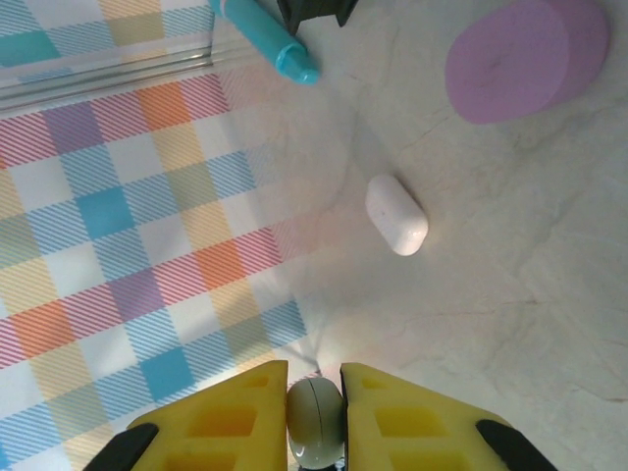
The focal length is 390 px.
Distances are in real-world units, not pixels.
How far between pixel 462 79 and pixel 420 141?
83mm

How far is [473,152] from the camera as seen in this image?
0.208m

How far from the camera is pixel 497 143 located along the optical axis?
19.1 cm

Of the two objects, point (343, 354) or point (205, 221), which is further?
point (205, 221)

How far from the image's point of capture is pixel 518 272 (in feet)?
0.679

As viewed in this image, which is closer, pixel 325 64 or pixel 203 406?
pixel 203 406

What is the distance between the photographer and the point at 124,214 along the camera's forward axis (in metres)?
0.771

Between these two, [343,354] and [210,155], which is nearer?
[343,354]

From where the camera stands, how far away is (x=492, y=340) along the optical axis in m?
0.248

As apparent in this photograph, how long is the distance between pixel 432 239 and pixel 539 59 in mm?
154

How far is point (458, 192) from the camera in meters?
0.230

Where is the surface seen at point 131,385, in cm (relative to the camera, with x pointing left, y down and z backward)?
(35.7, 29.8, -77.0)

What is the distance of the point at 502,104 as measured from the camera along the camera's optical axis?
15.1cm

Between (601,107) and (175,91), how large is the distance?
2.655 feet

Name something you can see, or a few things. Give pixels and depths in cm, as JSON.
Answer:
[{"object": "white earbud", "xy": [396, 214], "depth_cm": 26.7}]

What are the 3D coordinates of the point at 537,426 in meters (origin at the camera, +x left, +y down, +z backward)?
(-0.140, 0.117, -0.235)

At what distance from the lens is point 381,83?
0.265 metres

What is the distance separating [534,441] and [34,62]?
0.868 metres
